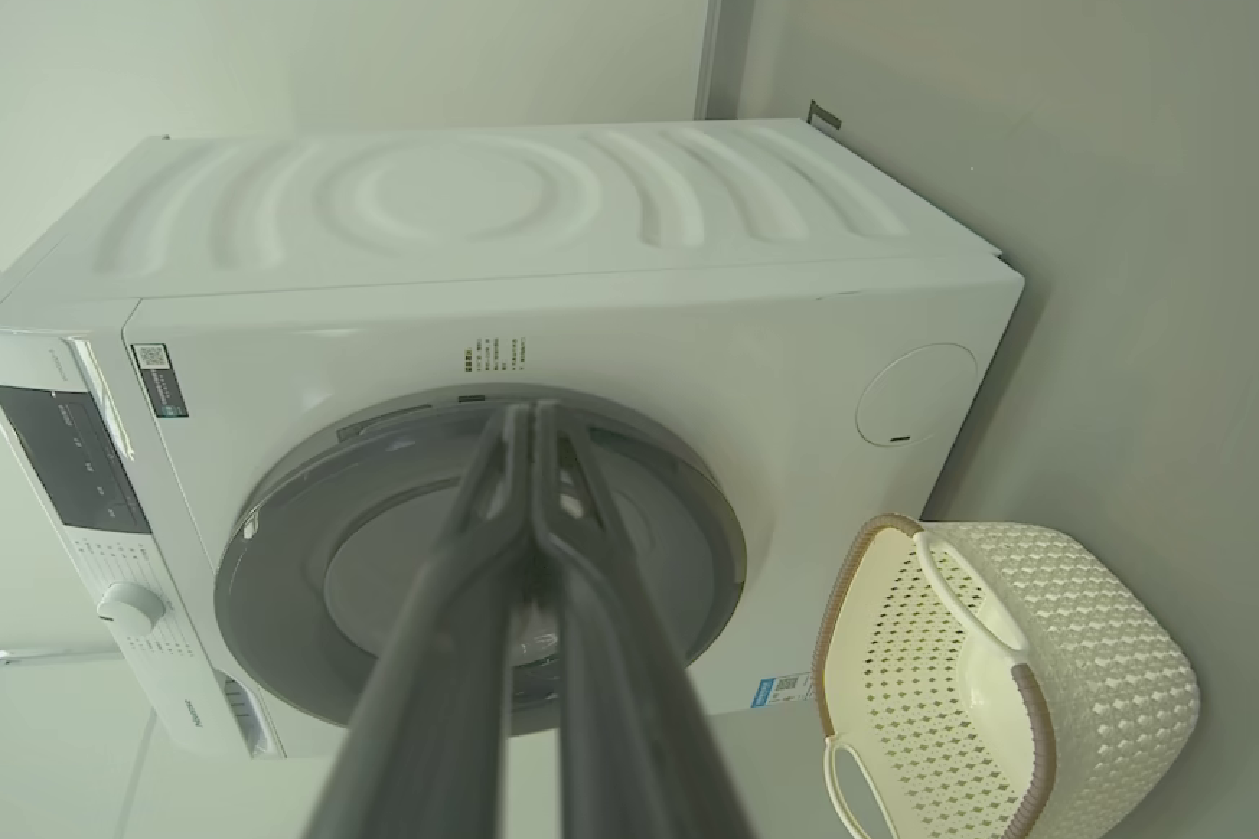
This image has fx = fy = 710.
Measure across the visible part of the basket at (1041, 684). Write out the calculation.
Real size ≈ 29.1 cm
Edge pixels: (816, 684), (1196, 684)
Apparent size = 1196 - 816 = 380 px
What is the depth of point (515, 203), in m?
0.592
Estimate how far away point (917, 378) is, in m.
0.569
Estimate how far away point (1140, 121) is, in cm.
47.5
